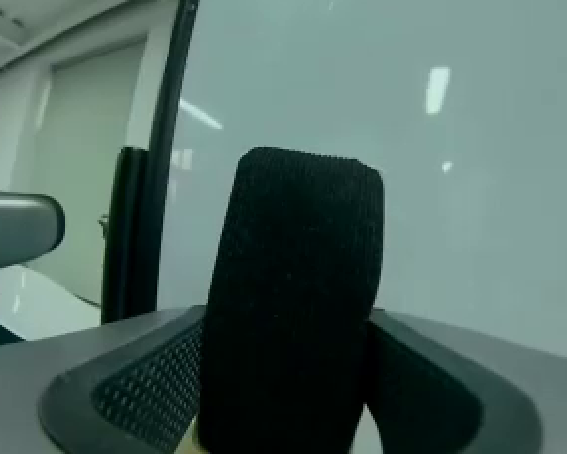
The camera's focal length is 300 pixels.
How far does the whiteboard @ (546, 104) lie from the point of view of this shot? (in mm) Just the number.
111

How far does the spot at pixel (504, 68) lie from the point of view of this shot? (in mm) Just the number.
117

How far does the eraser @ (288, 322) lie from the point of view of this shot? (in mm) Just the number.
96

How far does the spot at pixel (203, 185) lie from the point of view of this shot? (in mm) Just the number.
174

